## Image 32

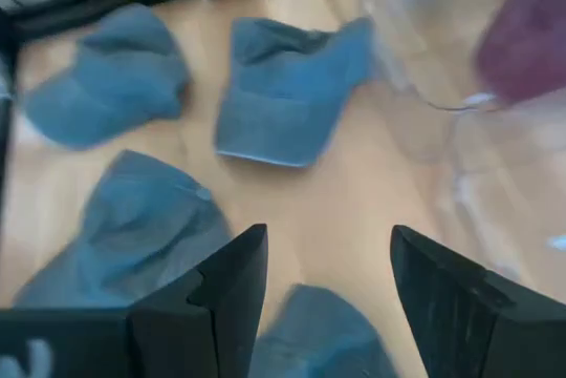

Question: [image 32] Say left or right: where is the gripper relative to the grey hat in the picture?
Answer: Right.

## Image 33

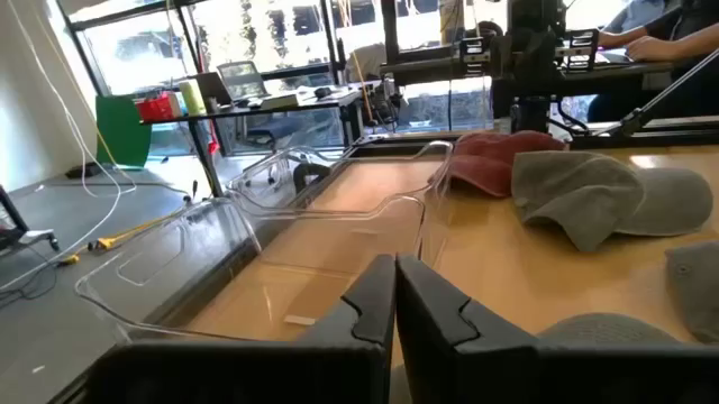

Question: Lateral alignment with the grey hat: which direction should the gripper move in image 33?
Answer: Right.

